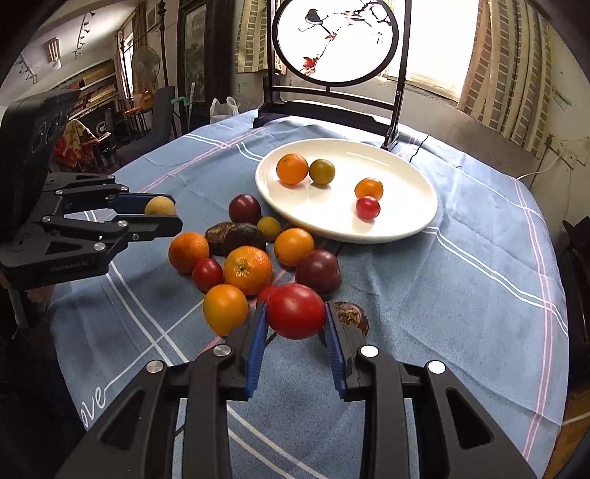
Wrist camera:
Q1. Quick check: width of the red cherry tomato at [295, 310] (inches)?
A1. 1.2in wide.

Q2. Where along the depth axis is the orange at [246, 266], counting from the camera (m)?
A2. 0.187m or so.

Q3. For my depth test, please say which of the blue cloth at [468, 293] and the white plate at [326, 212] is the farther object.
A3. It would be the white plate.

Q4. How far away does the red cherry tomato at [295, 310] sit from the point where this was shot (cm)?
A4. Maybe 10.6cm.

